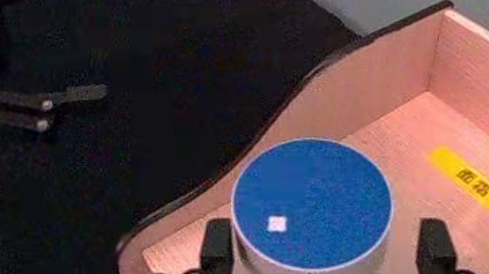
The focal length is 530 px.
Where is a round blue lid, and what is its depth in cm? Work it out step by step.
Location: (312, 216)
Opposite edges: (231, 205), (391, 205)
Size in pixels = 391 − 231 = 160 px
Physical size ≈ 4.6 cm
Depth = focal length × physical size ÷ size in pixels = 530 × 4.6 ÷ 160 = 15.2 cm
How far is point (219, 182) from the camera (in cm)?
23.1
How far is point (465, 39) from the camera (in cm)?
26.0
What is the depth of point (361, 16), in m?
0.482
